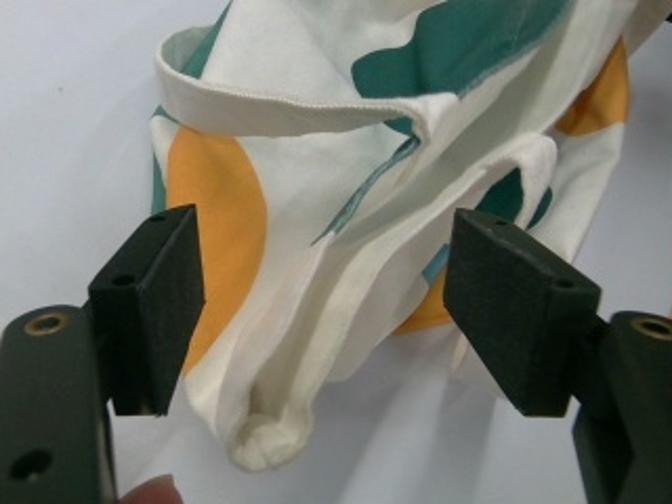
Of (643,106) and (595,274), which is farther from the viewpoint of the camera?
(643,106)

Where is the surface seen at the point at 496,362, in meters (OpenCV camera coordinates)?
(0.032, 0.022, 0.094)

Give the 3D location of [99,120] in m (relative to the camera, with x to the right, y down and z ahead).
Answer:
(-0.148, -0.082, 0.272)

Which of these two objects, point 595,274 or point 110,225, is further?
point 595,274

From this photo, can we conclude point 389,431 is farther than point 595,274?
No

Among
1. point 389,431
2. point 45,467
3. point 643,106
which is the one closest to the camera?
point 45,467

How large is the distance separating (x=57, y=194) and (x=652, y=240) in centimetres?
34.4

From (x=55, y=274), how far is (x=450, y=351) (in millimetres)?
201

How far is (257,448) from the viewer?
0.147 metres

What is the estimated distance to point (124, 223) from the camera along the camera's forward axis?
0.781ft

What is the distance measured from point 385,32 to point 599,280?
0.661 feet

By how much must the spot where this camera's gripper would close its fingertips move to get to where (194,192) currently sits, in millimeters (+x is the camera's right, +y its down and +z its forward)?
(-56, -21, 83)

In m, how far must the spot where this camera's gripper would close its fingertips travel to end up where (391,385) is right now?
0.130

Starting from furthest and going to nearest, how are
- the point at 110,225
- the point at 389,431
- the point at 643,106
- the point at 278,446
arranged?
the point at 643,106
the point at 110,225
the point at 389,431
the point at 278,446

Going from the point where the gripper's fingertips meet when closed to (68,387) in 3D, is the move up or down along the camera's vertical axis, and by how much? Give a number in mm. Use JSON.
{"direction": "down", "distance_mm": 23}

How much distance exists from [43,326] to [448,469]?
18.2cm

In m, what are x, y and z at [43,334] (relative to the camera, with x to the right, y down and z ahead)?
(-0.045, 0.013, 0.066)

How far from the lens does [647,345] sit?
0.238 feet

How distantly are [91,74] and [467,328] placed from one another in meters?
0.301

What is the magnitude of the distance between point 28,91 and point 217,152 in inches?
7.00

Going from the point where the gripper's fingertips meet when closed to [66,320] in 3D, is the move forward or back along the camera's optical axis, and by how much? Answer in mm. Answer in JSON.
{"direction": "back", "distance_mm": 38}

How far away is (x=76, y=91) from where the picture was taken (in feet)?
0.925

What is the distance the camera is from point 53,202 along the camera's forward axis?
0.239 m

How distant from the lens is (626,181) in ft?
1.001

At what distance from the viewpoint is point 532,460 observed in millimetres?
209

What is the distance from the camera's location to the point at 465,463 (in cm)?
20.4

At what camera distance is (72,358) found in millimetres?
63
